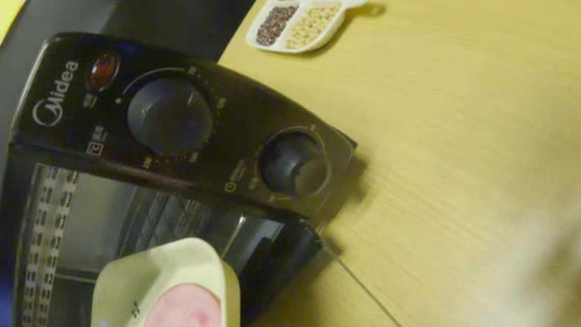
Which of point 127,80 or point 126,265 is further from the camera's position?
point 126,265

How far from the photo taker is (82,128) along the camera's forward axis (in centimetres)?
11.3

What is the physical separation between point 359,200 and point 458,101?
0.10 meters

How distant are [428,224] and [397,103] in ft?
0.33

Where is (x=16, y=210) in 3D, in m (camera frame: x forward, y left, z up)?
(0.109, 0.124, -0.017)

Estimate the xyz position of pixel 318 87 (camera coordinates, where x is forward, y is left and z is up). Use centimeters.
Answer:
(28.9, -2.7, 7.9)

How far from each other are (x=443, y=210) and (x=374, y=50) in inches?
6.26

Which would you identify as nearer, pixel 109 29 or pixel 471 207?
pixel 471 207

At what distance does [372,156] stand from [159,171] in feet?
0.48

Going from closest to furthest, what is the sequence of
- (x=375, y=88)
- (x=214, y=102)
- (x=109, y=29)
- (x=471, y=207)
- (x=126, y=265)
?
1. (x=214, y=102)
2. (x=471, y=207)
3. (x=126, y=265)
4. (x=375, y=88)
5. (x=109, y=29)

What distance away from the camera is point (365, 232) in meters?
0.21

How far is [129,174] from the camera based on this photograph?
0.436 ft

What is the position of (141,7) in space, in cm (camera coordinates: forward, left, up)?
(43.0, 21.3, 30.3)

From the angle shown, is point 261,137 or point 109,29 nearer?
point 261,137

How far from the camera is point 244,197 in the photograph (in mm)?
174

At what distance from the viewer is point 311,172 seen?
0.558 feet

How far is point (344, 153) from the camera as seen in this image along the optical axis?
0.650 feet

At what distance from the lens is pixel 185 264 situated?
7.00 inches

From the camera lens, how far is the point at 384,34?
0.25 m

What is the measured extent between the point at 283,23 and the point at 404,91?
7.49 inches

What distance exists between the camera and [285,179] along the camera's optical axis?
173mm

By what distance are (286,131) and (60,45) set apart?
117 millimetres

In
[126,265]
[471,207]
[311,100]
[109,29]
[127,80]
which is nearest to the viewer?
[127,80]
